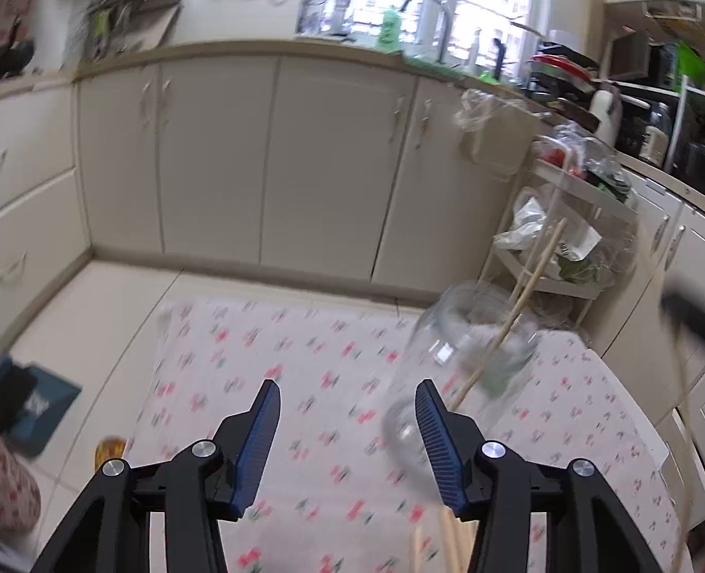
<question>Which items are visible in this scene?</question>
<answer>Gripper fingers, glass jar, wooden sticks, patterned tablecloth, cabinets, shelf rack, window</answer>
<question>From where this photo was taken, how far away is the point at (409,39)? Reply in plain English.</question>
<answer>Approximately 115 cm.</answer>
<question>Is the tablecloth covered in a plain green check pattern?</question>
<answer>No, it is white with small reddish floral motifs.</answer>
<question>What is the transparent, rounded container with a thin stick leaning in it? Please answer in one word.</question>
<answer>Jar</answer>
